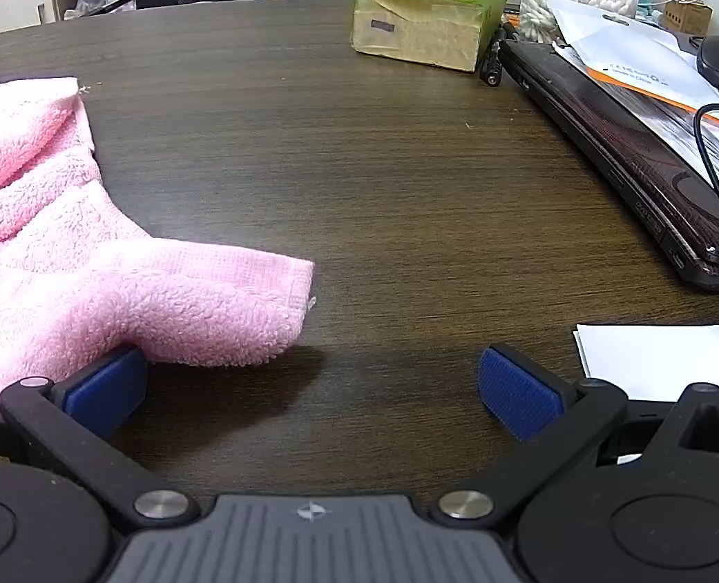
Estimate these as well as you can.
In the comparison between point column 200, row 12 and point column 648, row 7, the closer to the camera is point column 200, row 12.
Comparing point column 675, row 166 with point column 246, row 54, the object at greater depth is point column 246, row 54.
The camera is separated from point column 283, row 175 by 227 millimeters.
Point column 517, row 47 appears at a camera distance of 309 millimeters.
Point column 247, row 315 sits 140 millimeters from the camera.
